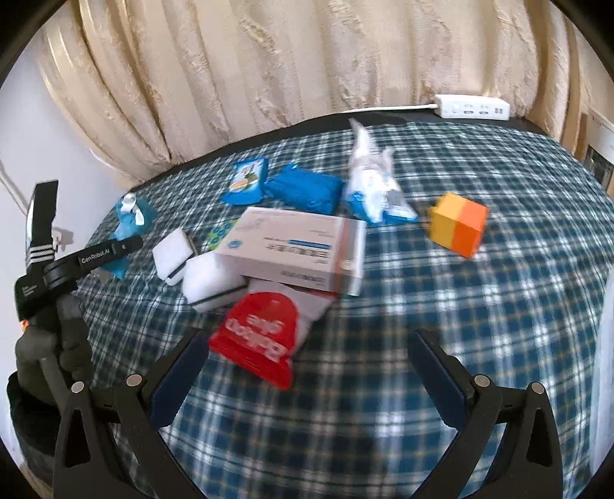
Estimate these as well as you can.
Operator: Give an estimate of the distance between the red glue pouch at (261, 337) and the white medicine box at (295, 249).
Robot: 62 millimeters
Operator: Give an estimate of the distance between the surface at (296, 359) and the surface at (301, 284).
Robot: 51 millimeters
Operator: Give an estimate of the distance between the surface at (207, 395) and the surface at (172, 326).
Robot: 82 millimeters
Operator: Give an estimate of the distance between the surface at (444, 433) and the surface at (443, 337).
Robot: 61 millimeters
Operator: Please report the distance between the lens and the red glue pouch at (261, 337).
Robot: 136 millimeters
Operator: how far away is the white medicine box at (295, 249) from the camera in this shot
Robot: 159 millimeters
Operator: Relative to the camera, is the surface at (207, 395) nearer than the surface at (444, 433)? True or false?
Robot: false
